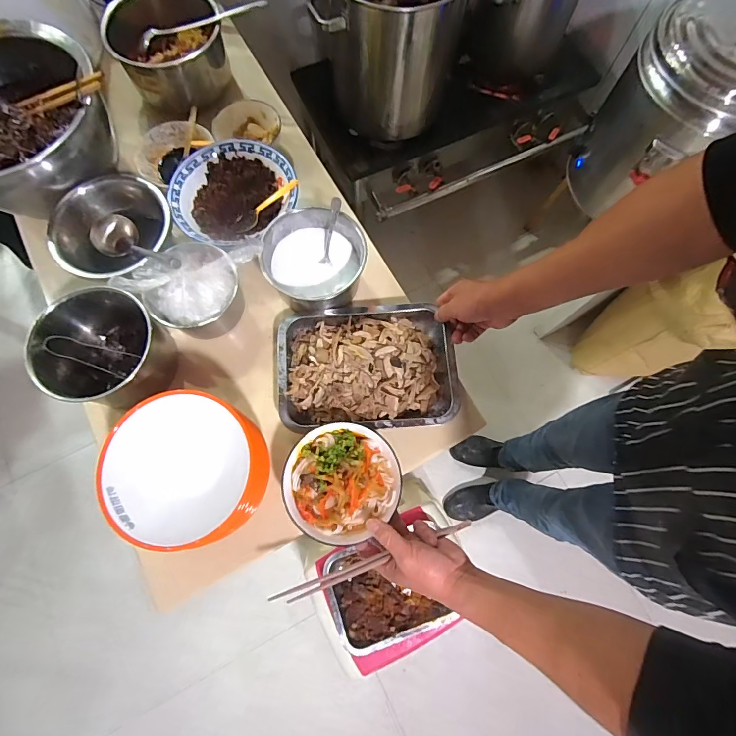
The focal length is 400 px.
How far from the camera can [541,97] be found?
49.21 inches

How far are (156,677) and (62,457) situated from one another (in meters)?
0.693

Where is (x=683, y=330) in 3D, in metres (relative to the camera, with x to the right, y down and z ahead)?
(0.776, -0.093, 0.975)

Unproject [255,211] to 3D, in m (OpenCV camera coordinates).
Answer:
(-0.181, -0.251, 0.638)

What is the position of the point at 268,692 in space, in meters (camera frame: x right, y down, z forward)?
(-0.276, 0.898, 1.097)

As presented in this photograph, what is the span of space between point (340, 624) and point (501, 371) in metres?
0.963

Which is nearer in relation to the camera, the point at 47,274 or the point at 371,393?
the point at 371,393

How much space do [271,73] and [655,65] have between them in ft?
3.312

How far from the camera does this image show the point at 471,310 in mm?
520

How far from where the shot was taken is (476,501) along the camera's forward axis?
1.199m

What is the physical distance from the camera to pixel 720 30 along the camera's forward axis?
2.738ft

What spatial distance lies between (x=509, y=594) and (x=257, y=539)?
0.324 metres

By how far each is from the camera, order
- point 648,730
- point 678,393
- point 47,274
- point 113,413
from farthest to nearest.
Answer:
point 47,274 > point 113,413 > point 678,393 > point 648,730

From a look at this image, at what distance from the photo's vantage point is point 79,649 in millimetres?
1106

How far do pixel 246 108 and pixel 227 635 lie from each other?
1.323 meters

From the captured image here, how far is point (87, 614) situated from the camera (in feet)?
3.673

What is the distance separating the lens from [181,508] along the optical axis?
457 mm

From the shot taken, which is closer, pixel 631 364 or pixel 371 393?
pixel 371 393

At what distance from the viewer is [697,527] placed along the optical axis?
432 mm

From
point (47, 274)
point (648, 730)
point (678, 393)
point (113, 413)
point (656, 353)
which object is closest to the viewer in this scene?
point (648, 730)

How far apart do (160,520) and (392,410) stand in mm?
313

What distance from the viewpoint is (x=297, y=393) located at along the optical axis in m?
0.567

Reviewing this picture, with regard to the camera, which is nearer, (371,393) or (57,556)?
(371,393)
